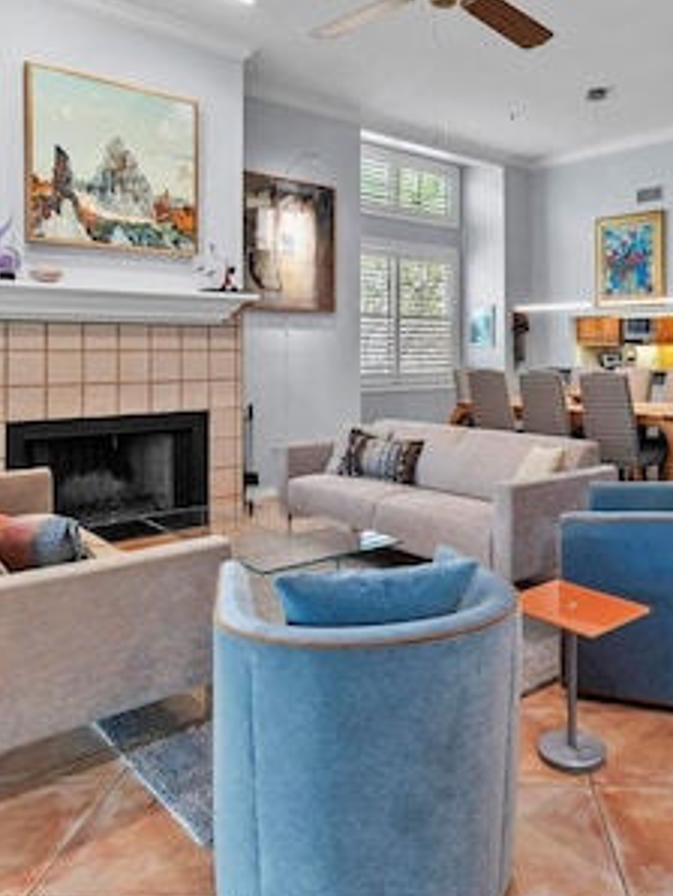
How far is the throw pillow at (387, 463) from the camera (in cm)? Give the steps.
Edges: (359, 459), (421, 459)
True size ≈ 36.1 cm
Size in pixels = 421 − 359 = 62 px
Focal length ≈ 810 px
Depth = focal length × true size / size in pixels = 810 × 36.1 / 62 = 471.6 cm
